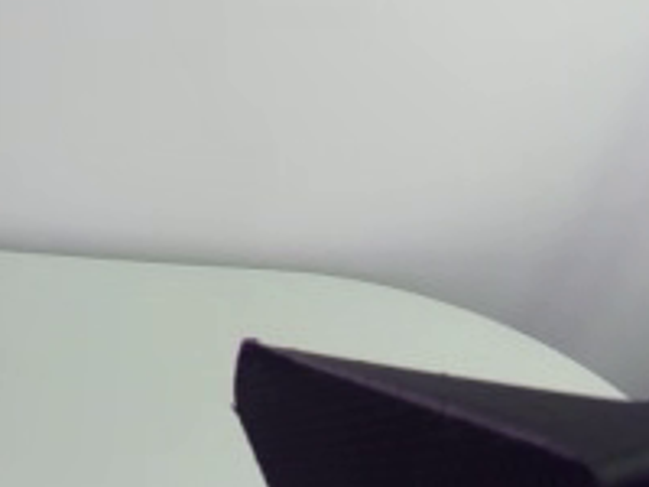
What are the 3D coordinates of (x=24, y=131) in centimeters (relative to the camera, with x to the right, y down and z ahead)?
(-23.5, -8.9, 54.2)

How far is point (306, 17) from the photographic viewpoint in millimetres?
563

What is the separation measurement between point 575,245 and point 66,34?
626mm

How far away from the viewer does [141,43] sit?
53.0 centimetres

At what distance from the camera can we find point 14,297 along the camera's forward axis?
21.91 inches

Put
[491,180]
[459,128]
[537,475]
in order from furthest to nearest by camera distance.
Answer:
[491,180] > [459,128] > [537,475]

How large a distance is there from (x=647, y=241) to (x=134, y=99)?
2.256ft

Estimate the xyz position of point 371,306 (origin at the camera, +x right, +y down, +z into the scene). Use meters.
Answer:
(0.047, 0.059, 0.708)

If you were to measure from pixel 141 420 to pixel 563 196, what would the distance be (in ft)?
1.690

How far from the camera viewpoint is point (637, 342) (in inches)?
41.84

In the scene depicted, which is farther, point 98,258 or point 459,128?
point 459,128

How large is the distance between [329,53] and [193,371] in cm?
27.3

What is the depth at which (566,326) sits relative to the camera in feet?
3.133

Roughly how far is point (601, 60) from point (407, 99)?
22.5 cm

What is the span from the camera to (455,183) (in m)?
0.725

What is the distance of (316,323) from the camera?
66.1 cm

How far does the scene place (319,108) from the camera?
2.037 ft

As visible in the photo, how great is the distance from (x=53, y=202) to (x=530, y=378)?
1.584 ft

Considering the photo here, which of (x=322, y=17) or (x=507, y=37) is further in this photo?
(x=507, y=37)

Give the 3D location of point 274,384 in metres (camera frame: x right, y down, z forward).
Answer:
(-0.006, 0.019, 0.097)

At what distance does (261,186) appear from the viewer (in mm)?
652

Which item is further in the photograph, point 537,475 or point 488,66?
point 488,66

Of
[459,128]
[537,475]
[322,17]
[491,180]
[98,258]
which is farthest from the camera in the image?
[491,180]
